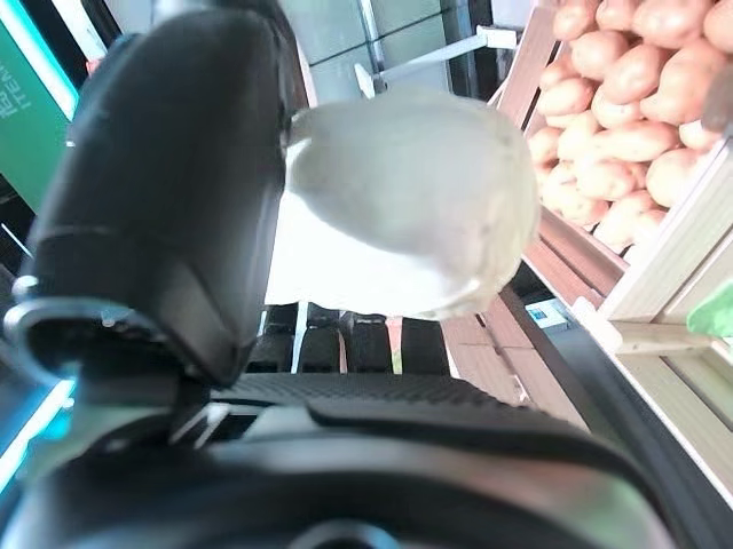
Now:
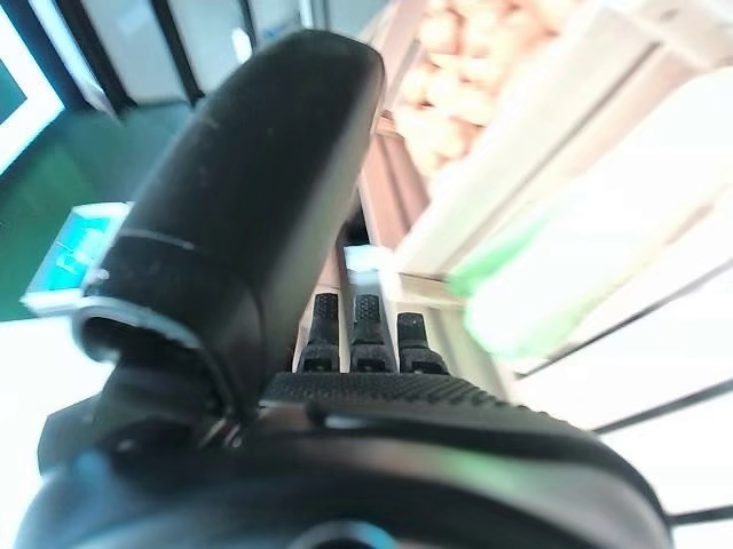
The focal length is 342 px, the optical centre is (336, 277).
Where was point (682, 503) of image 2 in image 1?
out of view
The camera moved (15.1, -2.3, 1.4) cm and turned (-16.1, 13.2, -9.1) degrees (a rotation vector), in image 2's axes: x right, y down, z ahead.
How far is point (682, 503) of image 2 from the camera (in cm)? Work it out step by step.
Same point in image 1: out of view, so can't triangulate
Estimated depth ≈ 24.7 cm
